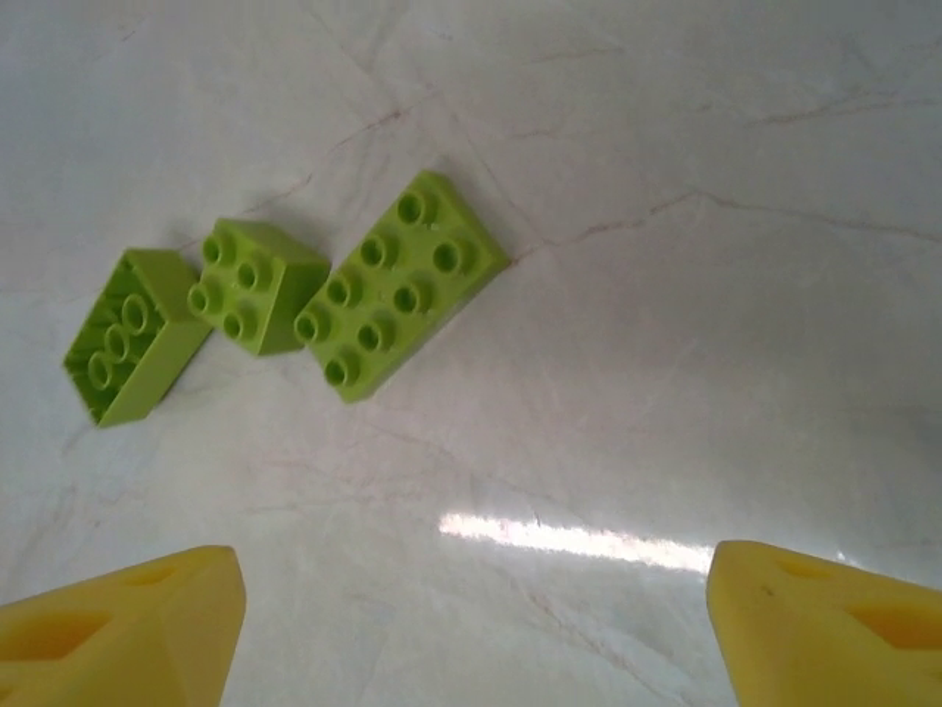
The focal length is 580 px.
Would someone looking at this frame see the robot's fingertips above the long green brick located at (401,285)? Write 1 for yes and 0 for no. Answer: 0
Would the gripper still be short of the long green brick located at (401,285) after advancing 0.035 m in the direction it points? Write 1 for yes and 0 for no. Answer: 1
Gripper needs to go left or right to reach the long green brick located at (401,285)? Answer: left
